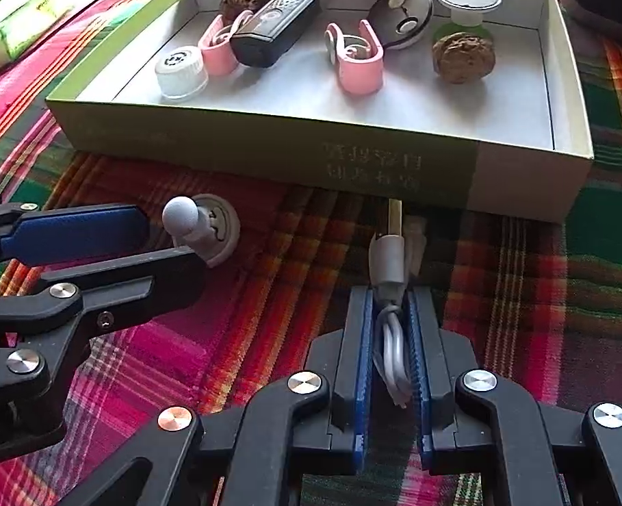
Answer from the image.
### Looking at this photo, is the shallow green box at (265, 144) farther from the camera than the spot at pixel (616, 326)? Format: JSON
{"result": true}

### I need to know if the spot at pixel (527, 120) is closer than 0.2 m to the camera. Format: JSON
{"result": true}

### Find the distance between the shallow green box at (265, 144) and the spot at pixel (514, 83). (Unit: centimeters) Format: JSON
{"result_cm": 12.5}

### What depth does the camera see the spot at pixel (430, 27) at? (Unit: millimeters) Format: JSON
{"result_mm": 208}

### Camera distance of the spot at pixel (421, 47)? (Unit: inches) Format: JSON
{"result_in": 7.9}

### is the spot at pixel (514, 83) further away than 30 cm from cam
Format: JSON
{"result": false}

